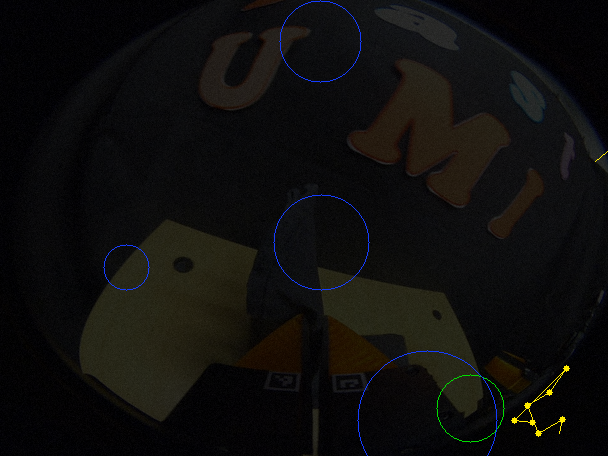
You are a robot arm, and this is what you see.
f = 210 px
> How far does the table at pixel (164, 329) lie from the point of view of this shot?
0.289 m
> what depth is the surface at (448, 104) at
0.287 m
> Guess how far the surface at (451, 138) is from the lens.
0.339 m
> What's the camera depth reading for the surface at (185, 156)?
0.443 m
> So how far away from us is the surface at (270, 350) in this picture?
0.090 m
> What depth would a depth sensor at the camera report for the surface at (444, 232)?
0.503 m
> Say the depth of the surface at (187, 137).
0.412 m
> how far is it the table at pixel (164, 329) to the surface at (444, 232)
0.768 m
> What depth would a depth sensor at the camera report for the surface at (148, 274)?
0.376 m
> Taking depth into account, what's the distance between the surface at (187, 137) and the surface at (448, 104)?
0.638 m
